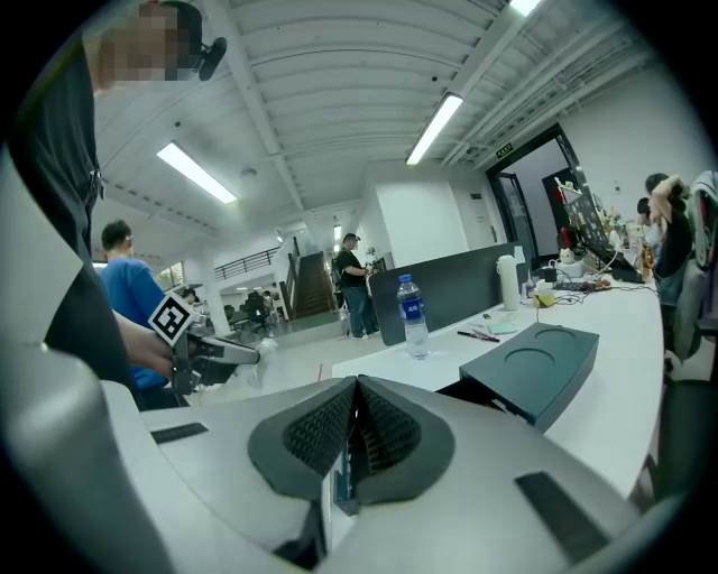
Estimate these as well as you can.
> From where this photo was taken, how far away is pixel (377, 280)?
It's roughly 1.6 feet from the lens.
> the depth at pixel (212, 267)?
Estimated at 10.2 feet.
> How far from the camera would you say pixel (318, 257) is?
About 11.7 feet.
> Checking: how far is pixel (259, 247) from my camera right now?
Estimated at 10.9 feet.
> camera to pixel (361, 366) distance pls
The depth is 1.6 feet.
